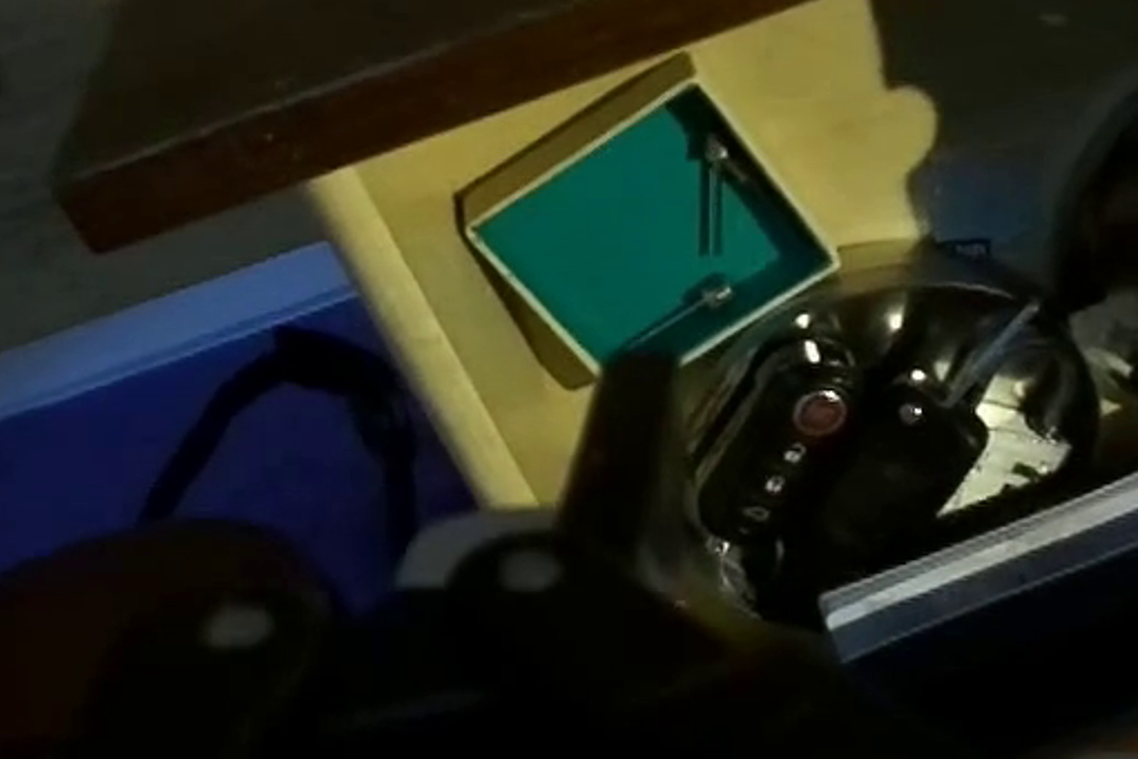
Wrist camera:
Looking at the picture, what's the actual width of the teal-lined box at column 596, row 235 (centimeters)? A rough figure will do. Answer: 8 cm
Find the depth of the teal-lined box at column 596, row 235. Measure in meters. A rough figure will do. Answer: 0.43 m
